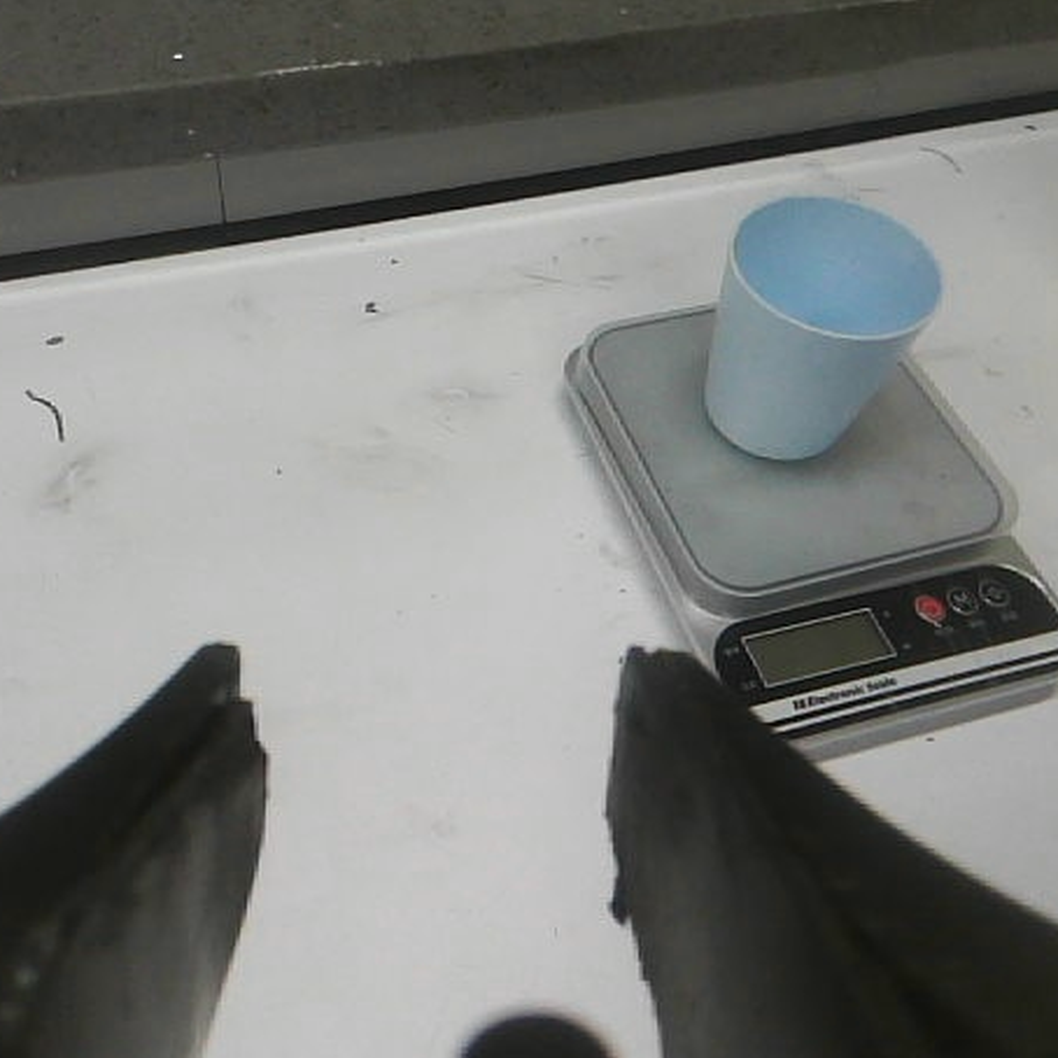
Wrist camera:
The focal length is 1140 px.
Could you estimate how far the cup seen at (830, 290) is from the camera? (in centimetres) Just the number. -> 44.7
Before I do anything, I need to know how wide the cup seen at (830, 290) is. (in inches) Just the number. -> 2.6
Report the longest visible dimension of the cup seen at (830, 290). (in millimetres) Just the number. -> 100
